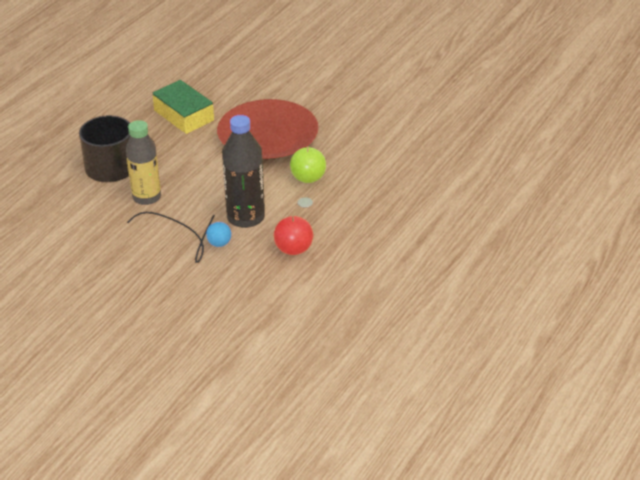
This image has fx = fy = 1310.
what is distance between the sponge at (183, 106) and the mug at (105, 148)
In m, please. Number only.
0.20
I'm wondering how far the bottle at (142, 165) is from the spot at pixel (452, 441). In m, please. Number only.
0.70
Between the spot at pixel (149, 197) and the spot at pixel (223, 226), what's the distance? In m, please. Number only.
0.17
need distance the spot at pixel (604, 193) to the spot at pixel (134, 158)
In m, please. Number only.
0.78
